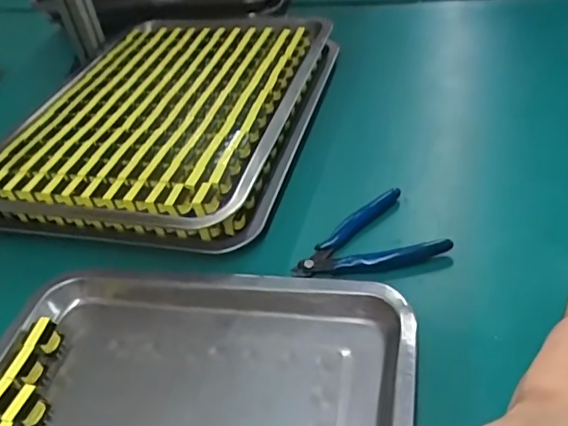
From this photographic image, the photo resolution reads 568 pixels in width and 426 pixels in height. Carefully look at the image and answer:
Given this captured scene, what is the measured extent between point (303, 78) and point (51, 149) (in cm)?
26.0

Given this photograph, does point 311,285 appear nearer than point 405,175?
Yes

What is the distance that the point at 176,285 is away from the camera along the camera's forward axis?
404mm

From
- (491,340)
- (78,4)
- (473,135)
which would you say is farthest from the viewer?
(491,340)

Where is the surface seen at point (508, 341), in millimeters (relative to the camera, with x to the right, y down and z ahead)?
(461, 264, 1059)

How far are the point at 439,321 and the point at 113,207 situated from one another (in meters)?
0.728

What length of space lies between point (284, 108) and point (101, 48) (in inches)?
11.99

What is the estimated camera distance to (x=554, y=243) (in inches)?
39.54

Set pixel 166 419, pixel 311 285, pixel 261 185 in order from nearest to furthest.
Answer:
1. pixel 166 419
2. pixel 311 285
3. pixel 261 185

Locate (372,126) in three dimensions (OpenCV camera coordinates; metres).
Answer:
(0.134, -0.132, 0.795)

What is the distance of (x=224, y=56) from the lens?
0.610m

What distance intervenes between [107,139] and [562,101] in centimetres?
70.5

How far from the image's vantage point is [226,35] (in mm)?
641

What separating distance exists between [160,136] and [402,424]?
0.337 m

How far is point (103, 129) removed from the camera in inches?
20.69

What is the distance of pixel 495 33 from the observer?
0.686 metres

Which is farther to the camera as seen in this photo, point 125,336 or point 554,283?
point 554,283

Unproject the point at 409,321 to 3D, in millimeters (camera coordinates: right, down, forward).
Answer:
(79, 69, 329)

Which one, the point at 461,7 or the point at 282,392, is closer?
the point at 282,392

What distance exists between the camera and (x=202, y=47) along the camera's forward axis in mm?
635

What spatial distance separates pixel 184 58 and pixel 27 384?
397 millimetres

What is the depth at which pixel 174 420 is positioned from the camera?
336mm

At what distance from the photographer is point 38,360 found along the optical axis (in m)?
0.374
